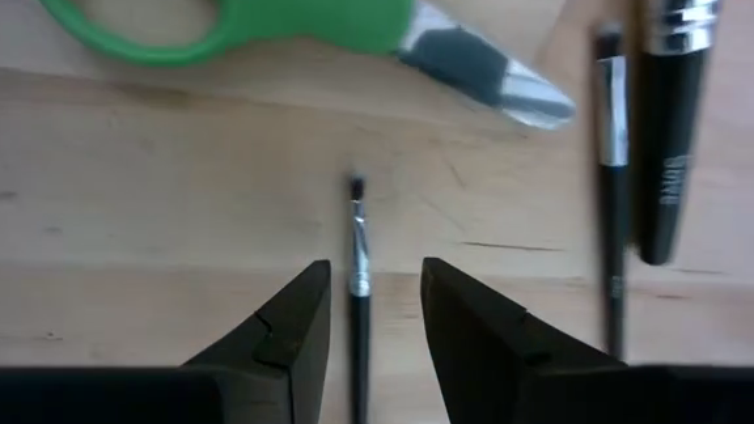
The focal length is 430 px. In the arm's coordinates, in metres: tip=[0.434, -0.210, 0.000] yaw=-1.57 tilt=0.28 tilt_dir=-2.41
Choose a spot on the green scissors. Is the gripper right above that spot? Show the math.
Green scissors: at (344, 3)
Where the gripper would land: (369, 252)
Offset right in the picture ≈ -0.008 m
Offset up in the picture ≈ 0.064 m
Picture right, in the arm's axes = (cos(yaw), sin(yaw)) = (cos(-1.57), sin(-1.57)) = (0.001, -1.000)
Picture up, in the arm's axes = (-sin(yaw), cos(yaw)) = (1.000, 0.001)
Move = offset right × picture right + offset up × picture up = -0.008 × (0.001, -1.000) + 0.064 × (1.000, 0.001) = (0.064, 0.008) m
Target = tip + move = (0.434, -0.210) + (0.064, 0.008) = (0.498, -0.202) m
Distance to move = √(0.064² + 0.008²) = 0.064 m
Lined up (within 0.02 m)? 0.064 ≥ 0.02, so no
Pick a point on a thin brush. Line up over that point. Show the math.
Thin brush: at (359, 282)
Where the gripper would land: (369, 252)
Offset right in the picture ≈ -0.003 m
Offset up in the picture ≈ -0.009 m
Picture right, in the arm's axes = (cos(yaw), sin(yaw)) = (cos(-1.57), sin(-1.57)) = (0.001, -1.000)
Picture up, in the arm's axes = (-sin(yaw), cos(yaw)) = (1.000, 0.001)
Move = offset right × picture right + offset up × picture up = -0.003 × (0.001, -1.000) + (-0.009) × (1.000, 0.001) = (-0.009, 0.003) m
Target = tip + move = (0.434, -0.210) + (-0.009, 0.003) = (0.425, -0.207) m
Distance to move = √((-0.009)² + 0.003²) = 0.009 m
Lined up before moving (within 0.02 m)? 0.009 < 0.02, so yes
